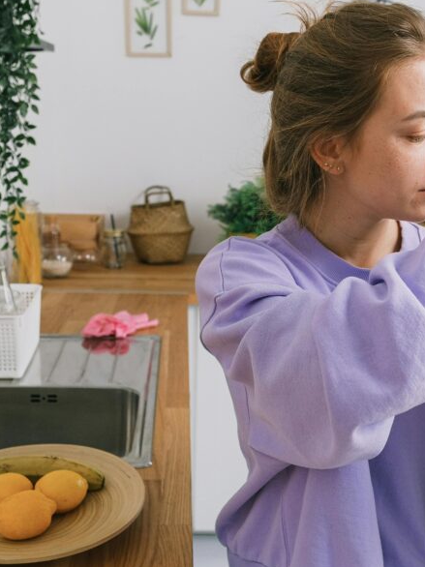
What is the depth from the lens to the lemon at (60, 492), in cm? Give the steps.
Edges: (49, 472), (80, 505)
Real size parallel to the image plane: about 6.2 cm
Size in the image = sqrt((80 - 49)^2 + (505 - 472)^2) = 45 px
Focal length: about 750 px
Depth = focal length * real size / size in the image = 750 * 6.2 / 45 = 103.3 cm
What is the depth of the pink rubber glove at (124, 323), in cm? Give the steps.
Edges: (85, 325), (158, 324)
Real size parallel to the image plane: about 18.4 cm
Size in the image = sqrt((158 - 85)^2 + (325 - 324)^2) = 73 px
Depth = focal length * real size / size in the image = 750 * 18.4 / 73 = 189.0 cm
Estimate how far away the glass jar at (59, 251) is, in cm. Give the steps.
Edges: (49, 219), (49, 278)
Real size parallel to the image plane: about 18.9 cm
Size in the image = 278 - 219 = 59 px
Depth = focal length * real size / size in the image = 750 * 18.9 / 59 = 240.3 cm
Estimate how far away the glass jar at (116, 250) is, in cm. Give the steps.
Edges: (114, 228), (114, 268)
Real size parallel to the image plane: about 13.7 cm
Size in the image = 268 - 228 = 40 px
Depth = focal length * real size / size in the image = 750 * 13.7 / 40 = 256.9 cm
